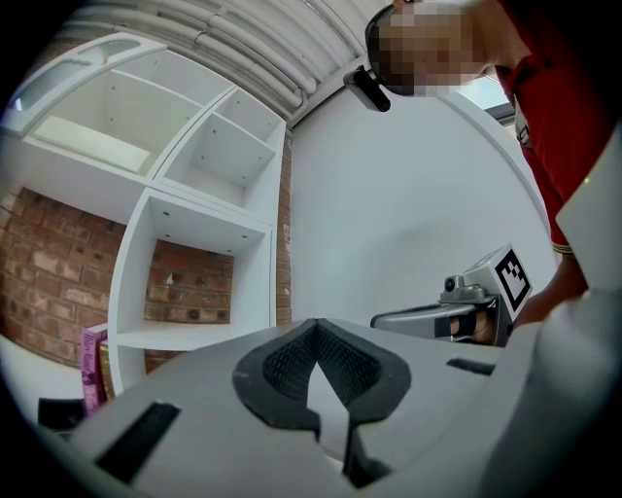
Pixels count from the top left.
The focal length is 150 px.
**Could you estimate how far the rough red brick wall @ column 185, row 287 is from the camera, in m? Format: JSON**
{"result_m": 0.401}

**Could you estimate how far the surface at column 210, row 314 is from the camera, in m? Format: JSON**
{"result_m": 0.437}

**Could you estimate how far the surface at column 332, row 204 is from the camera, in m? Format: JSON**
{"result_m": 0.723}

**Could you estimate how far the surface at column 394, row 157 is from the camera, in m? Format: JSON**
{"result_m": 0.558}

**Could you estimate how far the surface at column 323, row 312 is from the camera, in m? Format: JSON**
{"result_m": 0.605}

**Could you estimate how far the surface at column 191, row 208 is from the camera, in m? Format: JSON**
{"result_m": 0.230}

